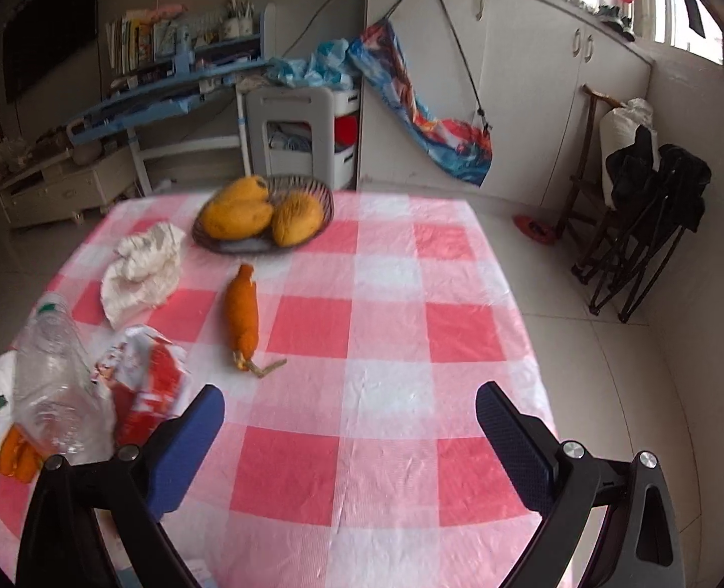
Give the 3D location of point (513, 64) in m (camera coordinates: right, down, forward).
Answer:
(0.531, -0.792, 0.746)

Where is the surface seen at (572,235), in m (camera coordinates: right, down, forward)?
(0.855, -0.241, 1.022)

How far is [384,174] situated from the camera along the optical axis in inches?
43.35

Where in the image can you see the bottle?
(55, 381)

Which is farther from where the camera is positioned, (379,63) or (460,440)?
(379,63)

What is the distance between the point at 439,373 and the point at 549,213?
50.54 inches

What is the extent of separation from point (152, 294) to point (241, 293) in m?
0.097

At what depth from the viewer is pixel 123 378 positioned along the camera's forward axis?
0.128 meters

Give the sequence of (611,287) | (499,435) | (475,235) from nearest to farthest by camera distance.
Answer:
(499,435)
(475,235)
(611,287)

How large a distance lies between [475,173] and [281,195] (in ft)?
3.060

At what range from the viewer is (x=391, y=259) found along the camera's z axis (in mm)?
261

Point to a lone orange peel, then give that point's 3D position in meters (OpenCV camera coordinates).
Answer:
(242, 316), at (-0.077, 0.014, 0.188)

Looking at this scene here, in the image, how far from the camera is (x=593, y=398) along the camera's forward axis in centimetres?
62.8

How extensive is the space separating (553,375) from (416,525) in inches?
29.46

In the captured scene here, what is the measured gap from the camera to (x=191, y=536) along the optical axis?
0.101 meters

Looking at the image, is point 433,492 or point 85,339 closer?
point 433,492

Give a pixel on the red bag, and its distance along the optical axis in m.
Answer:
[153, 381], 0.132 m

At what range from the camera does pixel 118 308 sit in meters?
0.202

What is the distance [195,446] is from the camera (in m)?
0.077

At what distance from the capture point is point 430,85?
841mm
